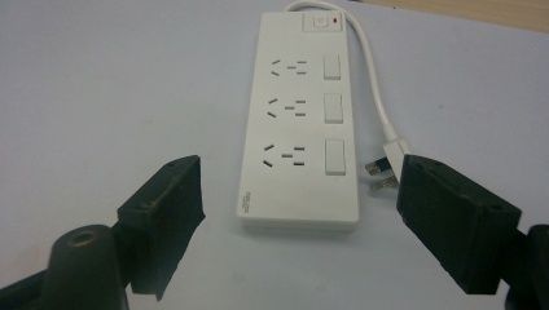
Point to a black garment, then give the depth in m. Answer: Black garment not found.
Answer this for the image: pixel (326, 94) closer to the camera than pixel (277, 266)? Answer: No.
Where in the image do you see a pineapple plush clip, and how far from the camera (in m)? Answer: Not in the image.
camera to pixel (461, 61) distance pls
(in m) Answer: 0.268
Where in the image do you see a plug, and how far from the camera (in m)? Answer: (395, 155), 0.197 meters
